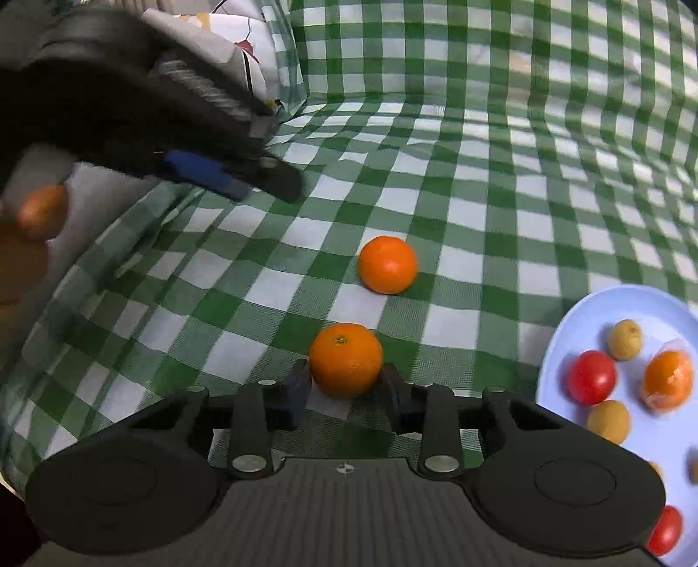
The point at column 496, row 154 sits 31.2 centimetres from the camera.
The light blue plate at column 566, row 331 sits 15.4 centimetres from the camera.
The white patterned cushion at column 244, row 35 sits 36.3 centimetres from the camera.
